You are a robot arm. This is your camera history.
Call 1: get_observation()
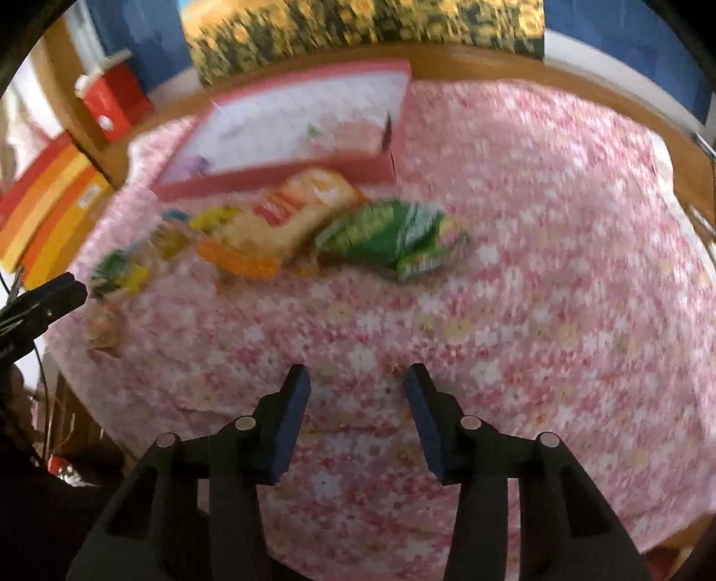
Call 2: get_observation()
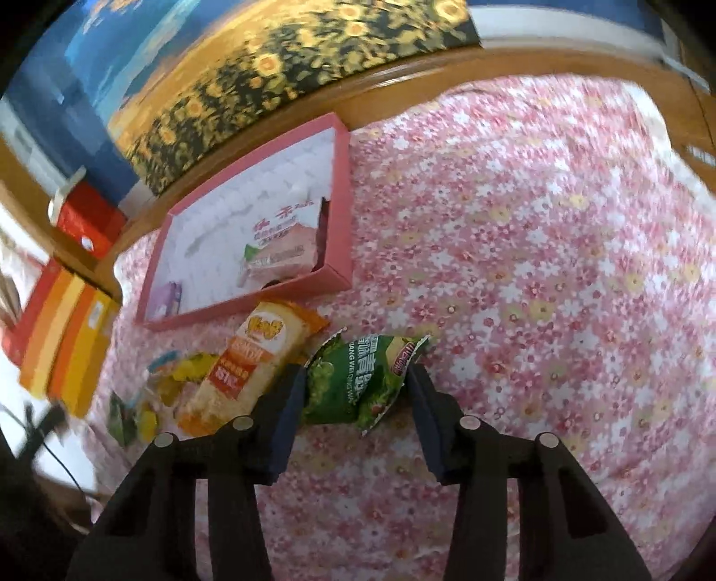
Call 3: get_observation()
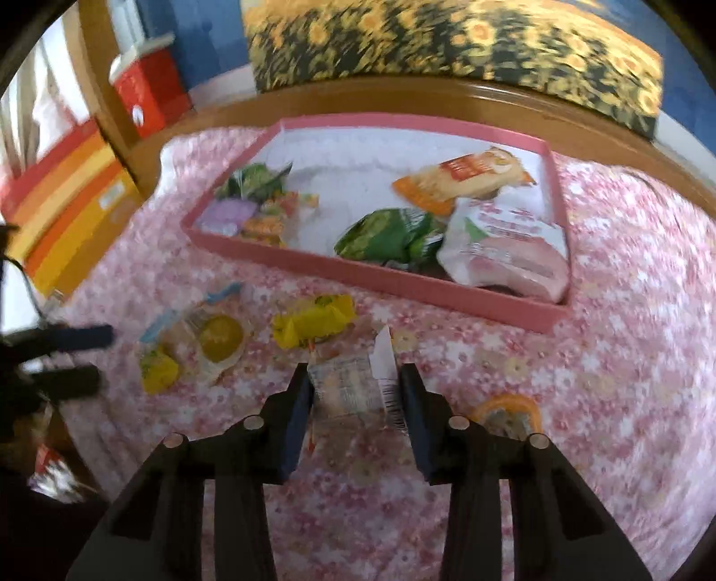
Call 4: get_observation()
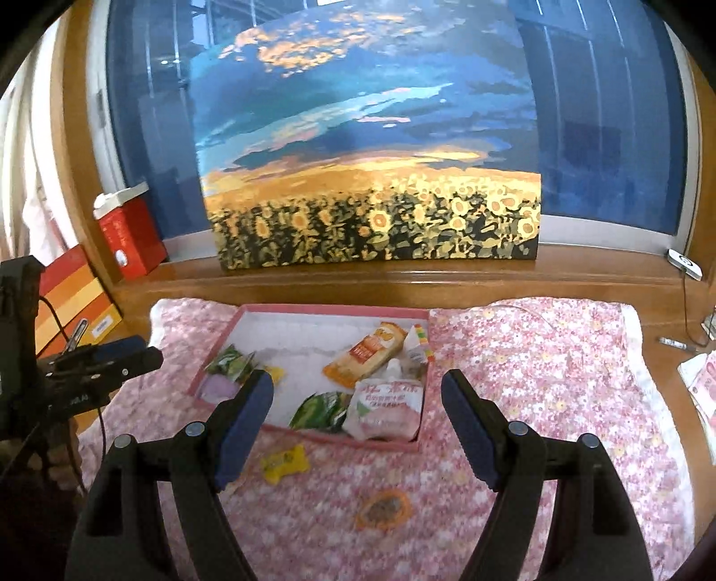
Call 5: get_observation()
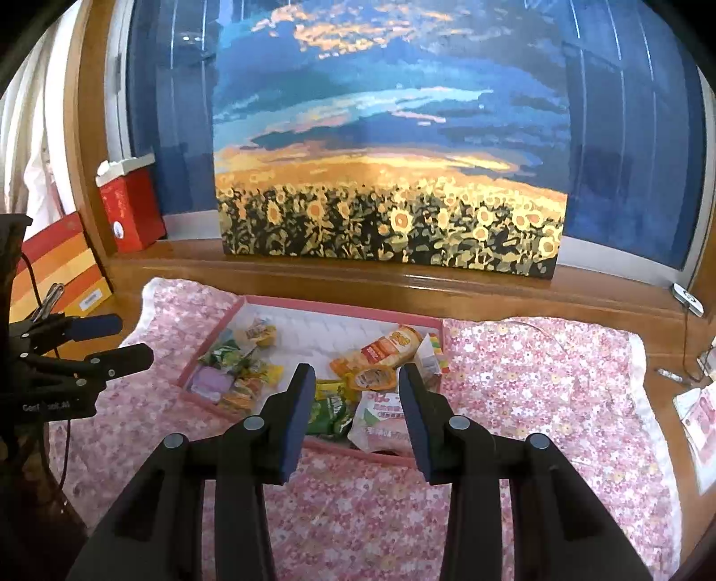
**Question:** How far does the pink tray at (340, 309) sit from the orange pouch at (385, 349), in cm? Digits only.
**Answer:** 8.6

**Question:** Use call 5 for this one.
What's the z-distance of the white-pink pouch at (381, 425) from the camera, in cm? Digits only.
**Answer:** 21.8

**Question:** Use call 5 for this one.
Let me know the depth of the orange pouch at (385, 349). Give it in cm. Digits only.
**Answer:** 29.7

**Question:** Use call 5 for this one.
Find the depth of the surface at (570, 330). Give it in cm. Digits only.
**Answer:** 27.4

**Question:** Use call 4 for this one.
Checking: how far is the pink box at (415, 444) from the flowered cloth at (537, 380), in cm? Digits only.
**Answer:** 16.1

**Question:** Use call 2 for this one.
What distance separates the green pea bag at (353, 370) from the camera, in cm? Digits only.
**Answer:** 11.6

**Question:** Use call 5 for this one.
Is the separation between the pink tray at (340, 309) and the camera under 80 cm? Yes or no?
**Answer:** yes

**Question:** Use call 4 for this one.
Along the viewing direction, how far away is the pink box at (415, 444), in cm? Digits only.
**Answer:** 21.2

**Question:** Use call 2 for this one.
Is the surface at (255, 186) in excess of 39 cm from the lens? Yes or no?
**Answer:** no

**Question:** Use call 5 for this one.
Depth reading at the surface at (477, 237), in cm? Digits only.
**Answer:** 31.4

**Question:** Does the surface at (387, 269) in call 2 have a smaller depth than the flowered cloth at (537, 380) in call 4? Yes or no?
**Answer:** yes

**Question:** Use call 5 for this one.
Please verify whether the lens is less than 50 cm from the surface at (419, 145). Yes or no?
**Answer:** yes

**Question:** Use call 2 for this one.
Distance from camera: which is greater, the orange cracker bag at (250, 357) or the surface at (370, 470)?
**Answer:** orange cracker bag at (250, 357)

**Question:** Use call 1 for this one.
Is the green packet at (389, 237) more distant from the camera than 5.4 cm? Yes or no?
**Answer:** yes

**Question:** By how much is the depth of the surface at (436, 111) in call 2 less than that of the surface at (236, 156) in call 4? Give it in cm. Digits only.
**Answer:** 13.9

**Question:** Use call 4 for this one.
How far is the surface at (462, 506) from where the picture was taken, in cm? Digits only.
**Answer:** 17.3

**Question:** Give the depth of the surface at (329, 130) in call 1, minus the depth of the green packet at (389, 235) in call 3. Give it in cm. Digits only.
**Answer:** 4.2

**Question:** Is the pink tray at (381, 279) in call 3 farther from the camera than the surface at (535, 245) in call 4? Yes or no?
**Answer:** no

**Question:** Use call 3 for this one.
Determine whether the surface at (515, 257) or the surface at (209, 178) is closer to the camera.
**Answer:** surface at (515, 257)

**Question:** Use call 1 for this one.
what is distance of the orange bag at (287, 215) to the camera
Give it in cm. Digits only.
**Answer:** 14.1

